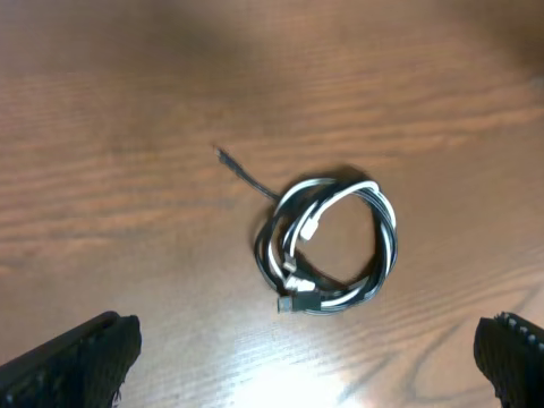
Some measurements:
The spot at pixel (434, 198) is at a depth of 37 cm.
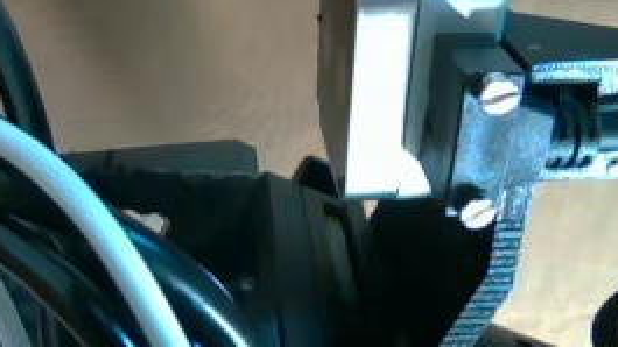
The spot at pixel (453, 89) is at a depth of 11 cm.
